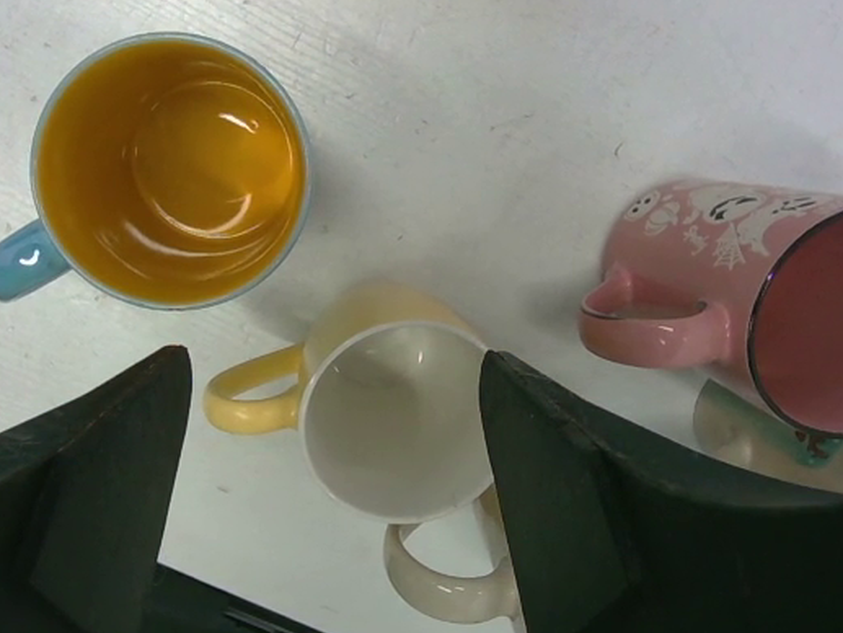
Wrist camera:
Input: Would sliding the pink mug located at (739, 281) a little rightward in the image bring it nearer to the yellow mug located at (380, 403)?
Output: no
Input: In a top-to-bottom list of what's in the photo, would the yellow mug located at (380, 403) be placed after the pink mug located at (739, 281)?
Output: yes
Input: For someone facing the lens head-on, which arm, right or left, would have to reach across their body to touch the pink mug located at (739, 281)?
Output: right
